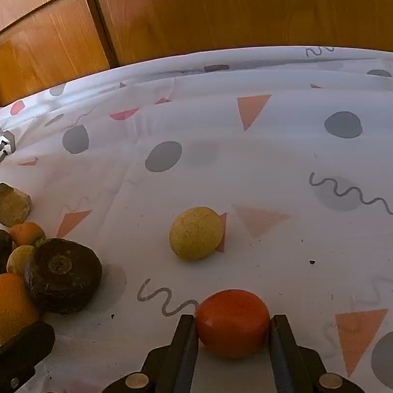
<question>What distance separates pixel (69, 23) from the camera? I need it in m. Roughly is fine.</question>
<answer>0.35 meters or so.</answer>
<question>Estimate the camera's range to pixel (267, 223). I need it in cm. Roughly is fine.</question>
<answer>Close to 16 centimeters.</answer>
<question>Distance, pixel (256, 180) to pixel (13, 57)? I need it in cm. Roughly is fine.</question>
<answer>45 centimeters</answer>
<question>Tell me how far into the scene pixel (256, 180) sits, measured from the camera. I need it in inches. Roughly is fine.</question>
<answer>About 7 inches.</answer>
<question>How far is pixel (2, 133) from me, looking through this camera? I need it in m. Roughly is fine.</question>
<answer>Depth: 0.33 meters.</answer>
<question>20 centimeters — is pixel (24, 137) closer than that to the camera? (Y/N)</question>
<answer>N</answer>
